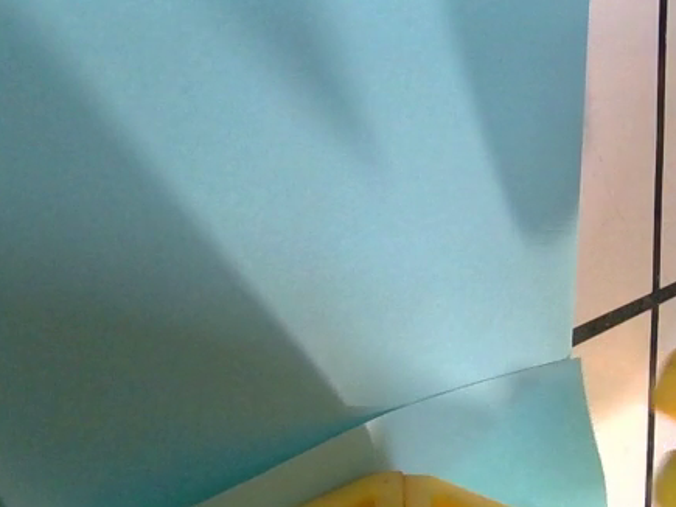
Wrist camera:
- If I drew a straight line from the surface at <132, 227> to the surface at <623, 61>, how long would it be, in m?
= 0.107
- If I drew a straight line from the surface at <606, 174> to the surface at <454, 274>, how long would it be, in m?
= 0.050
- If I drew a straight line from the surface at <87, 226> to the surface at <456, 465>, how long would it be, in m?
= 0.070
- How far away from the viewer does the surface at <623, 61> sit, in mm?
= 125
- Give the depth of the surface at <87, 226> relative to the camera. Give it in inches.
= 2.5
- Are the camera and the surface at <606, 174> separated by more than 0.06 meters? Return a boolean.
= True
